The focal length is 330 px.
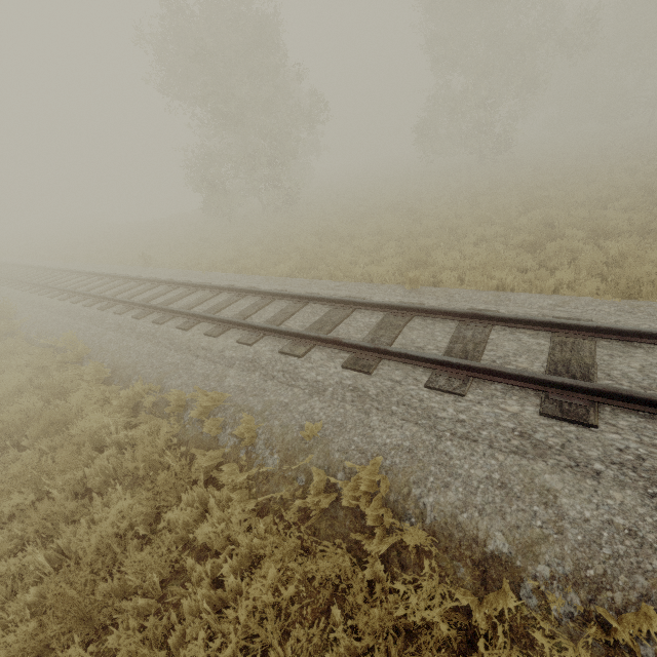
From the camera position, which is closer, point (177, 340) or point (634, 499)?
point (634, 499)

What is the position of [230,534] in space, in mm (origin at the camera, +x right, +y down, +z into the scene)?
(-1135, 2384, 3805)

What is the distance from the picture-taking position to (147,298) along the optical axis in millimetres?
10297

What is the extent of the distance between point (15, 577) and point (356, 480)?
4307 mm

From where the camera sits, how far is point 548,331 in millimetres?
5230

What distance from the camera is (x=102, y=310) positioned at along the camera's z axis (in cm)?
1014

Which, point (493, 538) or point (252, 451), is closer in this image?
point (493, 538)

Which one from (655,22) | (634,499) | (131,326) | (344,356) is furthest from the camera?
(655,22)

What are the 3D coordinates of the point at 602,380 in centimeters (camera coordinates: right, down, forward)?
(352, 67, 422)

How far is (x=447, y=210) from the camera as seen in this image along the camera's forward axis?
1451 centimetres

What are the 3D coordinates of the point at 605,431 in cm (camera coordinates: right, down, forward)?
(301, 112, 357)

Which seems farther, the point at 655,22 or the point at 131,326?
the point at 655,22

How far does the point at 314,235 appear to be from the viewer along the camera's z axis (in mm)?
15055

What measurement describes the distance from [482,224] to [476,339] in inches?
324

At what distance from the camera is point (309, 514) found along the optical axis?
3.89 meters

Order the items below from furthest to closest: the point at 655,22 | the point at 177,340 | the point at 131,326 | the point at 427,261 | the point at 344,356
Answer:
the point at 655,22, the point at 427,261, the point at 131,326, the point at 177,340, the point at 344,356

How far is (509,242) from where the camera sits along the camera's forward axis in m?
10.8

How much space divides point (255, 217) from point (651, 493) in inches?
918

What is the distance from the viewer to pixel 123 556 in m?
3.81

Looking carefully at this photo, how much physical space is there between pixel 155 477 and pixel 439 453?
3.96 metres

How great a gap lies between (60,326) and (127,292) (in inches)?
89.0

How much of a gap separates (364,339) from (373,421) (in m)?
1.84
